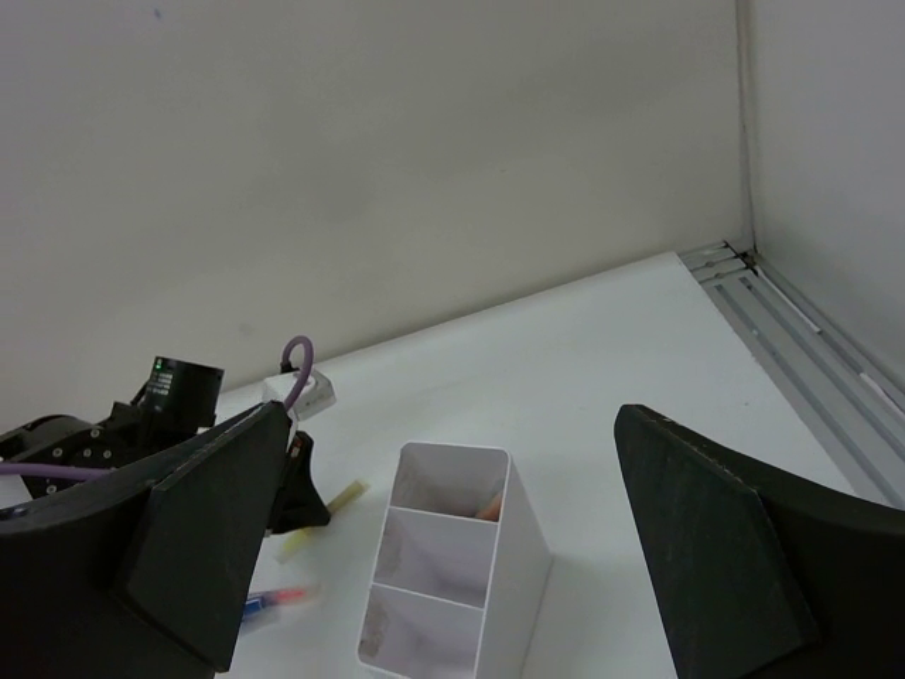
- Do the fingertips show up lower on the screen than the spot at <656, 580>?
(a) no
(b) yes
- (a) no
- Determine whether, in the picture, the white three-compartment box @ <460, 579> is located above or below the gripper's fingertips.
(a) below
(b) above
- (a) below
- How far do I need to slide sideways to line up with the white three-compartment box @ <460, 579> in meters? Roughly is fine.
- right: 0.01 m
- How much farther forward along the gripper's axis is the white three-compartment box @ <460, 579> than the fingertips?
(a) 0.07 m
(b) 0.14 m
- (a) 0.07 m
